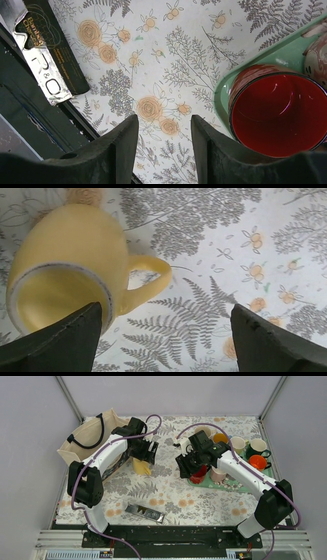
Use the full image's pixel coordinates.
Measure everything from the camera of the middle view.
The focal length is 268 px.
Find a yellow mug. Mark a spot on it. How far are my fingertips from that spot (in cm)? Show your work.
Where the fingertips would meet: pixel (164, 308), depth ≈ 14.9 cm
Yellow mug: pixel (67, 264), depth ≈ 13.6 cm
Forward = object depth − fingertip depth = 13.6 − 14.9 = -1.3 cm
Right of the fingertips ≈ -4.9 cm
Down from the fingertips ≈ -2.4 cm
Total distance = √(forward² + right² + down²) = √((-1.3)² + (-4.9)² + (-2.4)²) = 5.6 cm
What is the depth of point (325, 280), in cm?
30.4
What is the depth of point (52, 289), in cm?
14.4
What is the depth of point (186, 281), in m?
0.272
